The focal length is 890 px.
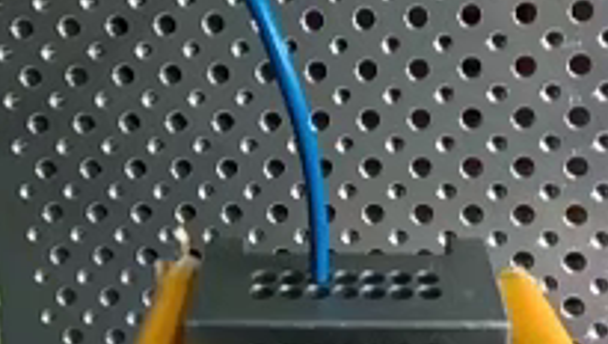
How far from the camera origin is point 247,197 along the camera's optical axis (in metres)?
0.374

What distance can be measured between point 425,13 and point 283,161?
0.273ft

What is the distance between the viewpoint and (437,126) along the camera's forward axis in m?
0.349

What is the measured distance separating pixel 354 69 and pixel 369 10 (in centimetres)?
2.3

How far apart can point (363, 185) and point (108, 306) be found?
0.131m

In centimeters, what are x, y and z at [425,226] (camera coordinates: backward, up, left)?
(-36.3, -2.2, -5.0)

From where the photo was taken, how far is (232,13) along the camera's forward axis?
34.9 cm

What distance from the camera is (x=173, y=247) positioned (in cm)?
38.7

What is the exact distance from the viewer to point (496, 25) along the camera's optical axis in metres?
0.332

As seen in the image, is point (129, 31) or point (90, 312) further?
point (90, 312)

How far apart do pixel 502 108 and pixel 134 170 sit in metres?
0.156

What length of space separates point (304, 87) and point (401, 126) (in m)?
0.042

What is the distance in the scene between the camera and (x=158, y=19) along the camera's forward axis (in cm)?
35.8

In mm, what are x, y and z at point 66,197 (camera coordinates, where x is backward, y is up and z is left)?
(-389, -11, 102)

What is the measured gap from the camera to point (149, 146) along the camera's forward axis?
0.375 metres

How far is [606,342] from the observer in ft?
1.198

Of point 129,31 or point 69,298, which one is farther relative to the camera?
point 69,298

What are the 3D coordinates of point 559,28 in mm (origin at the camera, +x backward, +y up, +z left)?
(-329, 53, -95)

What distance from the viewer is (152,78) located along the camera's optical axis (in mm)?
364

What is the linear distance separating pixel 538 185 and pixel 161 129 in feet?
0.507
